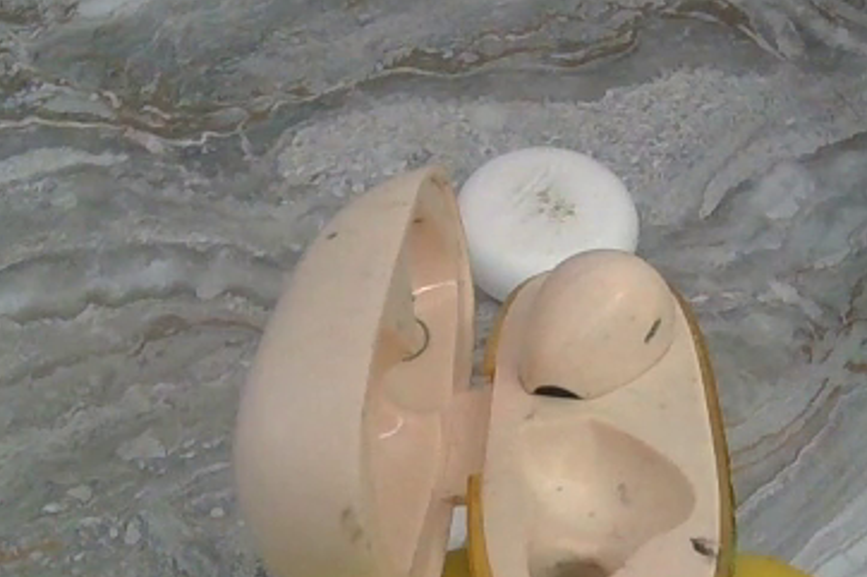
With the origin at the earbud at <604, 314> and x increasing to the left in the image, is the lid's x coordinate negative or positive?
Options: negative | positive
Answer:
positive
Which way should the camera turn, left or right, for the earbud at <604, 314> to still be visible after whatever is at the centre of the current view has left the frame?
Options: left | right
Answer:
right
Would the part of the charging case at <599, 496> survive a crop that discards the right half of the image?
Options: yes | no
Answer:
no
